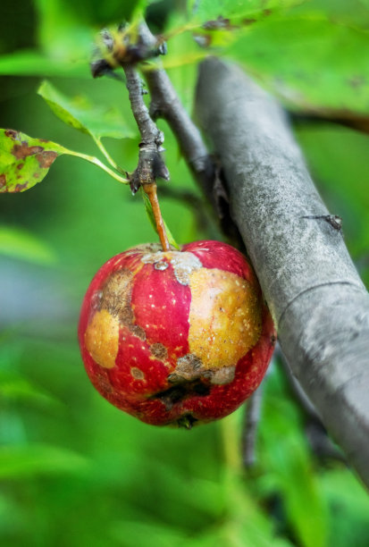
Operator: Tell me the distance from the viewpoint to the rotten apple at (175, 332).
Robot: 299 mm.
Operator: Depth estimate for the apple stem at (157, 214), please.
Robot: 314 mm.
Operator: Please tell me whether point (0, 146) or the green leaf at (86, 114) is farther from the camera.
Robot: The green leaf at (86, 114).
